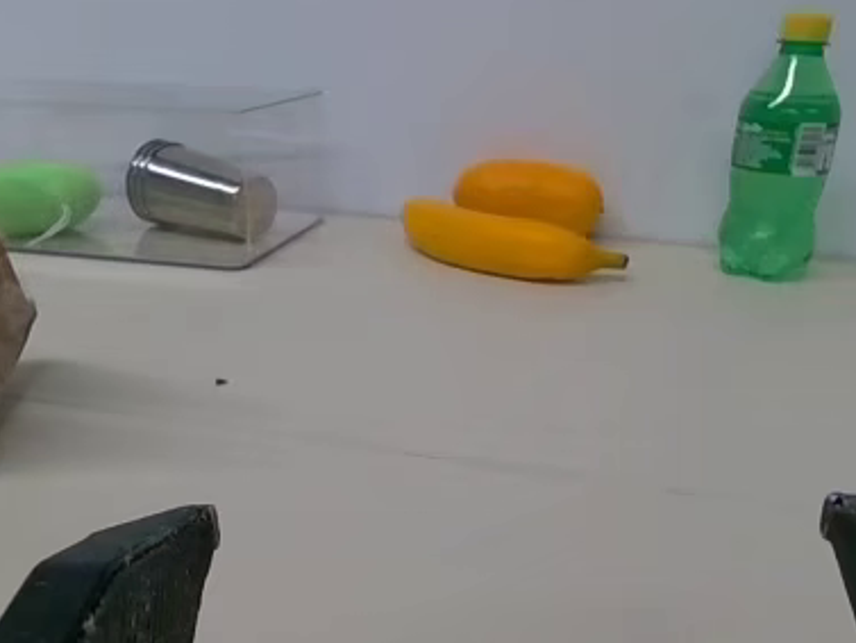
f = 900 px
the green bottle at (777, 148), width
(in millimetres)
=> 61 millimetres
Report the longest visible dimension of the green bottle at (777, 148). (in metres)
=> 0.161 metres
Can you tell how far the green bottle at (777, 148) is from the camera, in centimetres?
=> 55.4 centimetres
